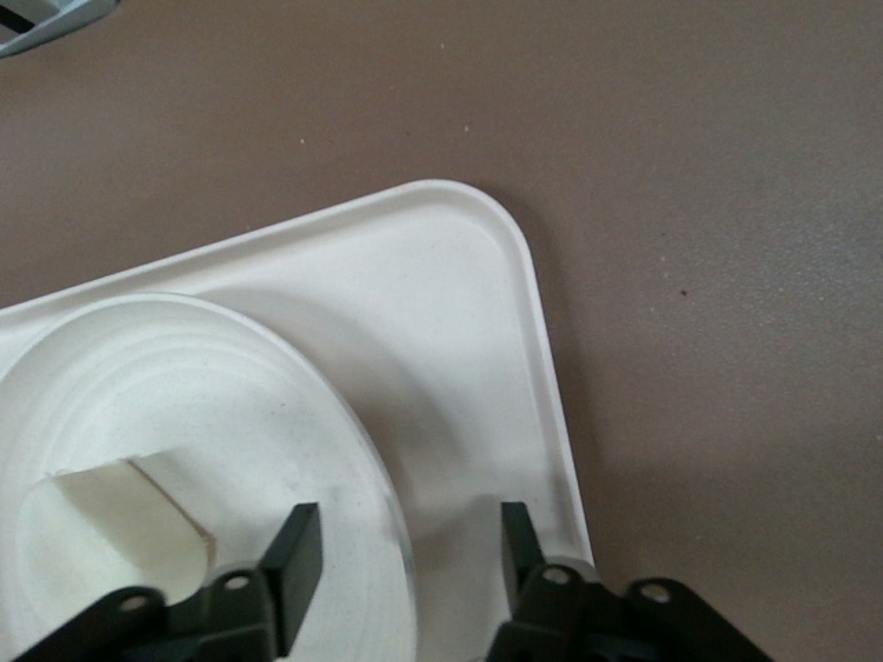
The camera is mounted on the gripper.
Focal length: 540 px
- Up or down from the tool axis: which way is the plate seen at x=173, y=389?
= up
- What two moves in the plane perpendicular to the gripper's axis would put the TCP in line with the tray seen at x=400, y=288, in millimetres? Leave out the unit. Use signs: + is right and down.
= (-4, -72)
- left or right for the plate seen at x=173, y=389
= left
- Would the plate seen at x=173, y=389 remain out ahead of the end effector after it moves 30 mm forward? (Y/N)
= Y
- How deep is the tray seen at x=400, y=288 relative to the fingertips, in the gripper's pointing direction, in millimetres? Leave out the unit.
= 27
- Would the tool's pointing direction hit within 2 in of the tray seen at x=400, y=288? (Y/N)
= N
